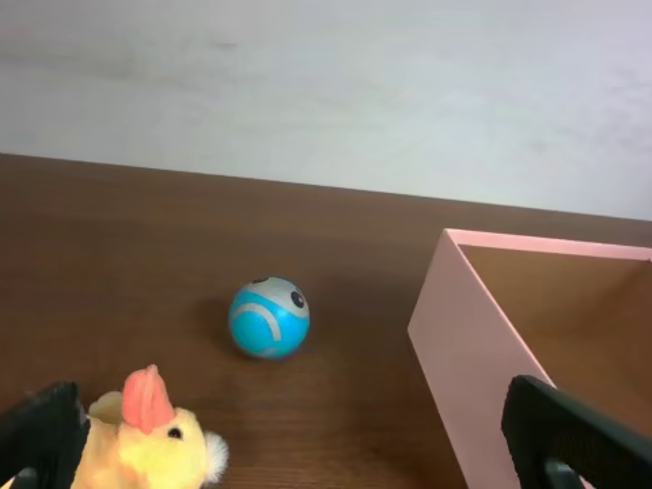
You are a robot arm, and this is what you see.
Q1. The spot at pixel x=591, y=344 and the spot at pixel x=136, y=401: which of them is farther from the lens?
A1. spot at pixel x=591, y=344

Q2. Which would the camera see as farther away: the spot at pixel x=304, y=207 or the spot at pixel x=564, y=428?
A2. spot at pixel x=304, y=207

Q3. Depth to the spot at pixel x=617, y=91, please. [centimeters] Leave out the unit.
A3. 62.4

